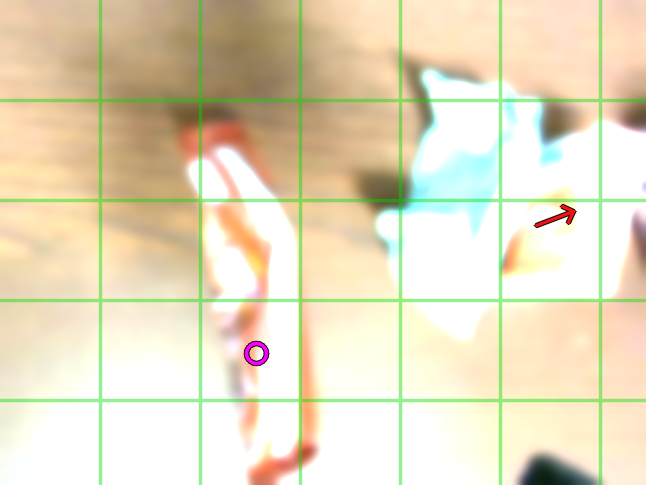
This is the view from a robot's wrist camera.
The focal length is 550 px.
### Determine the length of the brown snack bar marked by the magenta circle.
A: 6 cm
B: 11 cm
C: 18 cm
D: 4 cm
C

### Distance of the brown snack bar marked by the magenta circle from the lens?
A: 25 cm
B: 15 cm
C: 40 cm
A

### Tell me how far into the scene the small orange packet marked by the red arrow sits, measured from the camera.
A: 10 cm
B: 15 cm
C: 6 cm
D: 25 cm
D

